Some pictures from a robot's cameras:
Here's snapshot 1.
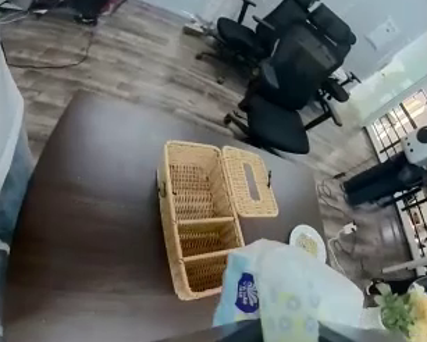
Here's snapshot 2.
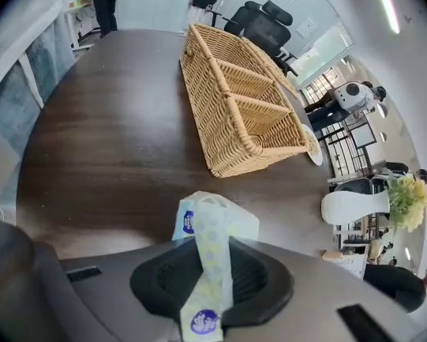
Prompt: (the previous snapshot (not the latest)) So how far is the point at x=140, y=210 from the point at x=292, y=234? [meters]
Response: 0.41

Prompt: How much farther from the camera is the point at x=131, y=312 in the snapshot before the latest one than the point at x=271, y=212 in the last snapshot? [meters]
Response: 0.14

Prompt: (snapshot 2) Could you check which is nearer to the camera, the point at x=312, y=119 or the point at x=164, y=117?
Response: point at x=164, y=117

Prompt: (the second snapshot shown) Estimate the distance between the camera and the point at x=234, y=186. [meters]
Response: 0.19

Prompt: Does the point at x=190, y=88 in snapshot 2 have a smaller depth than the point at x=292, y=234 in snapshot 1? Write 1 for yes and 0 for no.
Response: 1

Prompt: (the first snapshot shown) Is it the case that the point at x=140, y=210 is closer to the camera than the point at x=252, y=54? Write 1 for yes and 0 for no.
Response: 1

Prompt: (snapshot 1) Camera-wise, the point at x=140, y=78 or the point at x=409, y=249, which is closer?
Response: point at x=140, y=78

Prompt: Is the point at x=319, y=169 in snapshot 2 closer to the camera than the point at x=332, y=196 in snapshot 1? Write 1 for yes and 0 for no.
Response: 1

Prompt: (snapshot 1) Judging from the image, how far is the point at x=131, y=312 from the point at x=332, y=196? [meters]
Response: 2.24

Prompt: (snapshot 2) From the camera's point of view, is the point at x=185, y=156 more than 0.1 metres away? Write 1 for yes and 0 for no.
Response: 1

